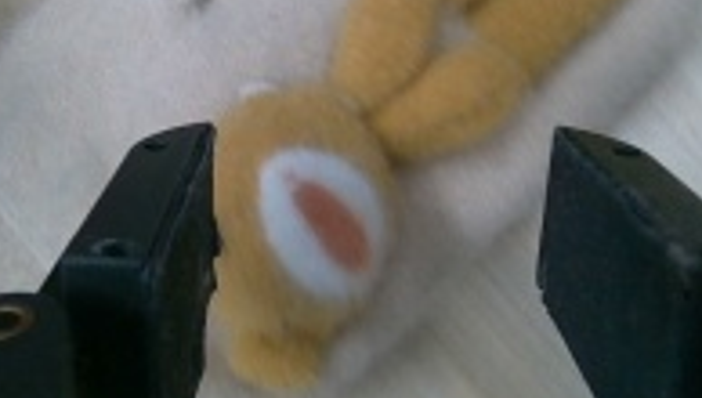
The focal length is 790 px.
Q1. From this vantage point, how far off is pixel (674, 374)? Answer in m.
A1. ~0.075 m

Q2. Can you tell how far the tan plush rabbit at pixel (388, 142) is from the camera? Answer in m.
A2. ~0.145 m

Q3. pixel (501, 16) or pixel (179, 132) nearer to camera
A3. Pixel (179, 132)

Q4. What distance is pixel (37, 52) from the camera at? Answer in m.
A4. ~0.149 m

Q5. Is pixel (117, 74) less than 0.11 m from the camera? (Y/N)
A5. N

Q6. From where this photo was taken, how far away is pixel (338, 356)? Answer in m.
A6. ~0.150 m

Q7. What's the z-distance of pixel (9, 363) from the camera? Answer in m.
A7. ~0.061 m

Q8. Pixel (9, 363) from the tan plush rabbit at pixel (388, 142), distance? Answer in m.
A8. ~0.094 m

